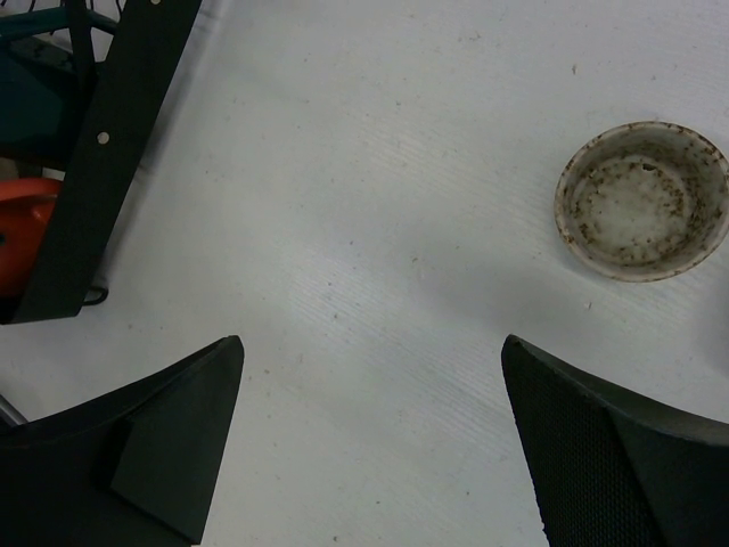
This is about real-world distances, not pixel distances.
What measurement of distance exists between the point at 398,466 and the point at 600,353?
14.1 centimetres

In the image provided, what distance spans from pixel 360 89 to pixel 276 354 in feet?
0.613

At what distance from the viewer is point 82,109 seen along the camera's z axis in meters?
0.284

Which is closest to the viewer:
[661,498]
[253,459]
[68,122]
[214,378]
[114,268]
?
[661,498]

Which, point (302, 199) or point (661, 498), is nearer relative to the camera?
point (661, 498)

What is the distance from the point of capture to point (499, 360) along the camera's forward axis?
0.261 m

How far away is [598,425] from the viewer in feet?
0.272

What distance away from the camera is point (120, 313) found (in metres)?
0.368

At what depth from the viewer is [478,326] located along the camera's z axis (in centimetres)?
26.5

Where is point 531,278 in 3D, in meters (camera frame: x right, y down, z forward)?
(0.089, -0.001, 0.253)

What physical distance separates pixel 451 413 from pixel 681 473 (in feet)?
0.719

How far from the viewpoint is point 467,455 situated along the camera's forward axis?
27.0cm

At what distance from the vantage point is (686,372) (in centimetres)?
22.8

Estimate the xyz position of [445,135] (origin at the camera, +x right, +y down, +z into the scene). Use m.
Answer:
(0.043, -0.087, 0.267)

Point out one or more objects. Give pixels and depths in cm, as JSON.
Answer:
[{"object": "orange cup", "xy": [17, 228], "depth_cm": 30.1}, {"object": "dish rack", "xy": [114, 148], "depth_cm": 30.3}]

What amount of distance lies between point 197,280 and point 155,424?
10.44 inches

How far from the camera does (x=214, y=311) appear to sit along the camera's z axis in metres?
0.333

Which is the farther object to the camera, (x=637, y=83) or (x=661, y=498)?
(x=637, y=83)
